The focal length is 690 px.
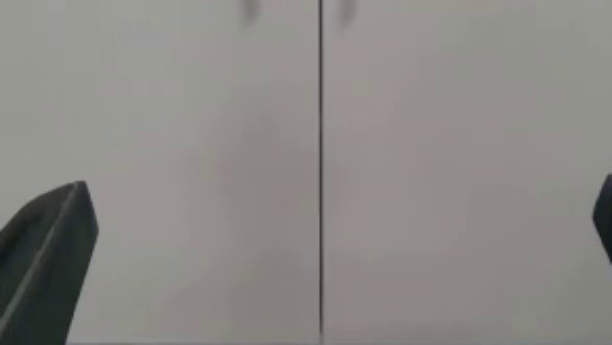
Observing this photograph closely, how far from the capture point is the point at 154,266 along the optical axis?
76.8 cm

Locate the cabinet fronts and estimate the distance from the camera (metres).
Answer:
(472, 95), 0.637 metres

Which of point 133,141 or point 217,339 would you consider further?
point 217,339

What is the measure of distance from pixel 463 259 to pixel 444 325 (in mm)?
110

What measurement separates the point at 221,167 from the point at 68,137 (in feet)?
0.49

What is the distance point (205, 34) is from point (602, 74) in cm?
35.4

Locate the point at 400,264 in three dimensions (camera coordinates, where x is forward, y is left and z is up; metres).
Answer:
(0.765, -0.105, -0.102)

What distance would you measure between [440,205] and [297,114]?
181 millimetres

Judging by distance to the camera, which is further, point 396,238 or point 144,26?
point 396,238

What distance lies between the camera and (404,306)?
80.5cm

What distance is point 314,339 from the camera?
0.84m

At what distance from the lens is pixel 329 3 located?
23.19 inches

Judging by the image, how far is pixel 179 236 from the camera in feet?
2.43

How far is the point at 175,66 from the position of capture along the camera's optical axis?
2.045 feet

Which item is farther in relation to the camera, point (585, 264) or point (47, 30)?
point (585, 264)

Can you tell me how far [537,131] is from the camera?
659 mm

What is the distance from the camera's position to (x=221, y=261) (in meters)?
0.77

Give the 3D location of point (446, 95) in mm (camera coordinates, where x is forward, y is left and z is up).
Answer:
(639, -128, 70)
